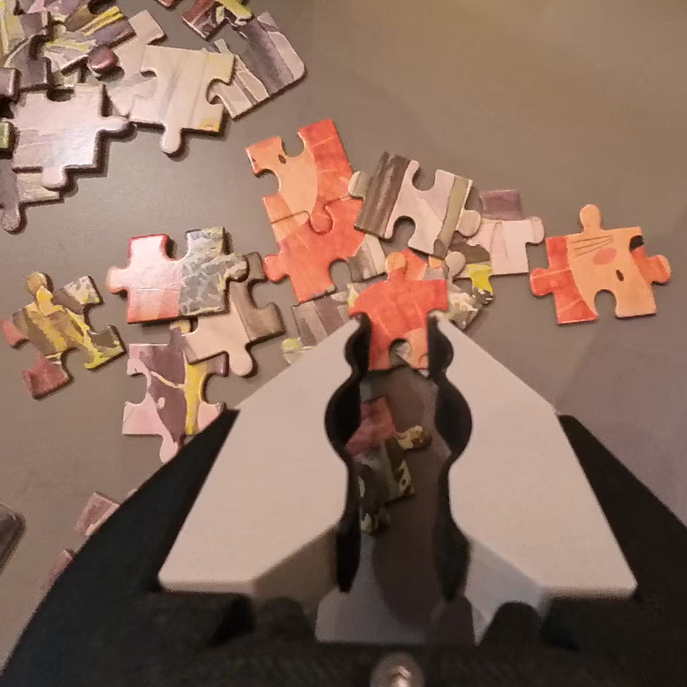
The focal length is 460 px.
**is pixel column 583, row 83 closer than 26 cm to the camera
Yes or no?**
yes

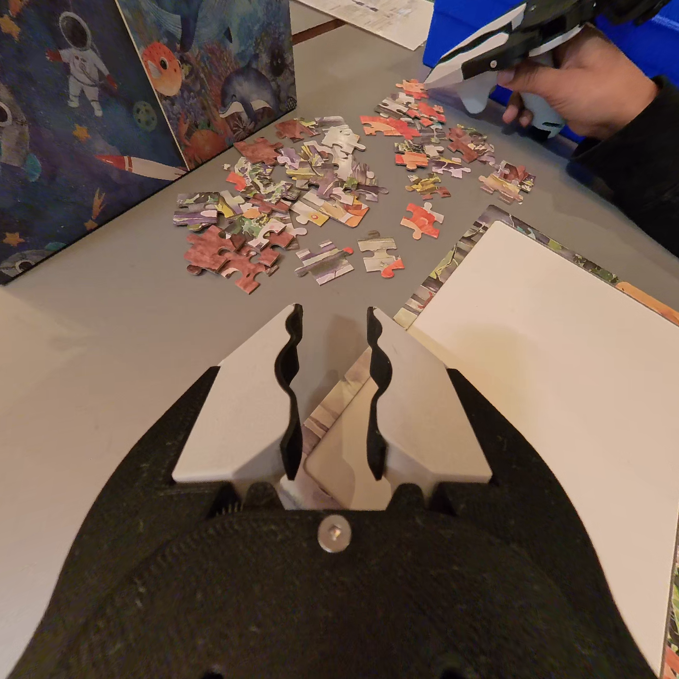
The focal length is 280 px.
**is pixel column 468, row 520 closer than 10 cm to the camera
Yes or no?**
yes

